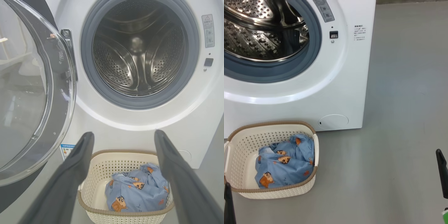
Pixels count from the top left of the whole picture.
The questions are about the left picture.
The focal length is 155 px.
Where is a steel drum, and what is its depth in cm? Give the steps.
Pixel: (139, 56)
Edge pixels: (93, 48), (184, 48)
Size in the image = 184 - 93 = 91 px
Physical size ≈ 26.2 cm
Distance from the camera = focal length * physical size / size in the image = 155 * 26.2 / 91 = 44.6 cm
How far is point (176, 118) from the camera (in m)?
0.52
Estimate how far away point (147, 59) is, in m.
0.48
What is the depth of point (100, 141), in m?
0.57
